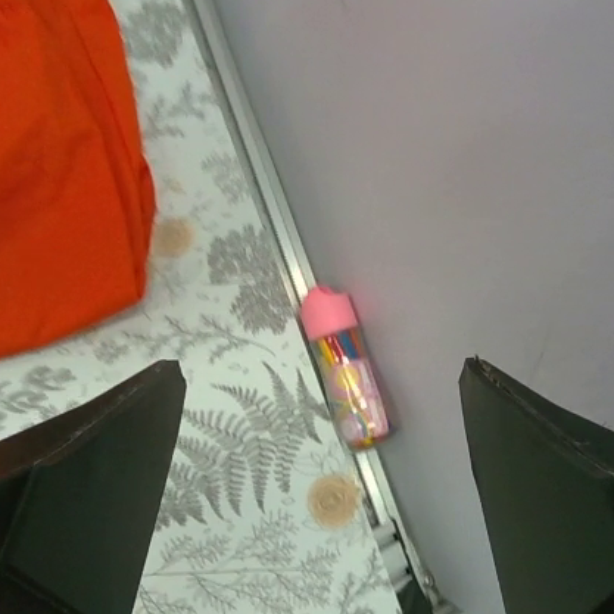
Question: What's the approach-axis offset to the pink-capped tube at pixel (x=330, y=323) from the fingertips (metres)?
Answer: 0.194m

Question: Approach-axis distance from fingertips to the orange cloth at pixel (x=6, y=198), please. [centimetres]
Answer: 20.6cm

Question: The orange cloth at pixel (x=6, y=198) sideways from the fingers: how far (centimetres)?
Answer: 20.6cm to the left

